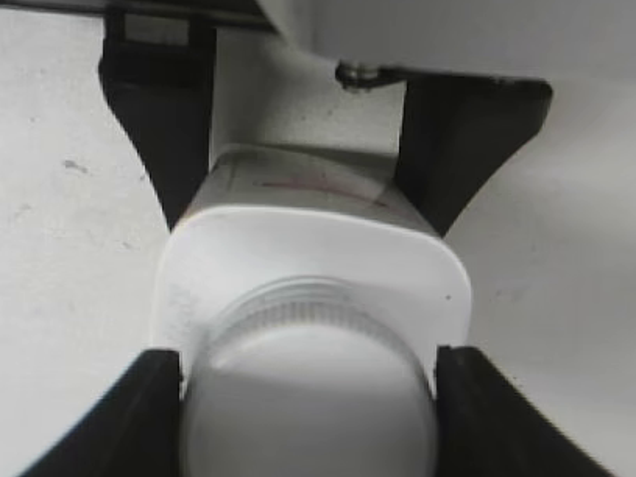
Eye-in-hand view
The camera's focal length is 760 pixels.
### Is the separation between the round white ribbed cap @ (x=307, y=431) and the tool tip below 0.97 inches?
yes

